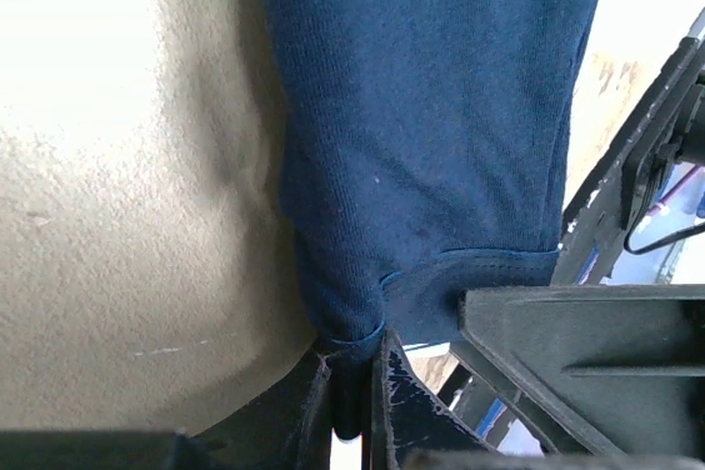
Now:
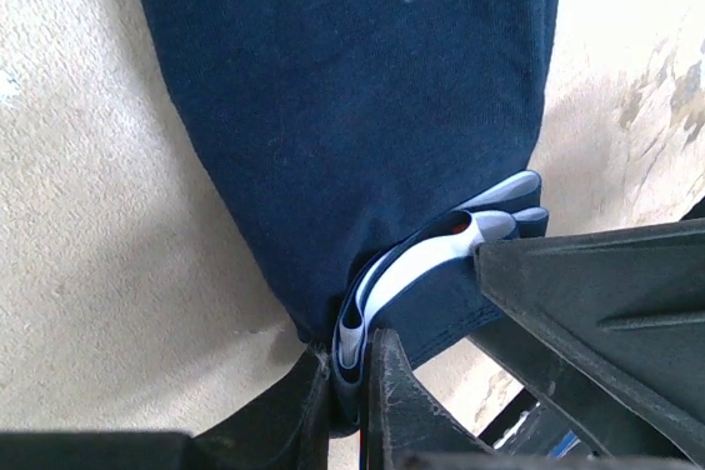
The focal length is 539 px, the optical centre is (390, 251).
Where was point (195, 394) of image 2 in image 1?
hidden
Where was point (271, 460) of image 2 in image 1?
on the gripper
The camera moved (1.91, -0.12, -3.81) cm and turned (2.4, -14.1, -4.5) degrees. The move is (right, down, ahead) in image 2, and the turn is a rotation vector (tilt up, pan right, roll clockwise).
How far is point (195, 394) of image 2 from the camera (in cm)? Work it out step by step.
Match in image 1: hidden, so can't triangulate
Depth ~ 14.7 cm
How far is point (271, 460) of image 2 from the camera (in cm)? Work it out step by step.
Match in image 1: it moves with the camera, so can't triangulate
Depth ~ 6.4 cm
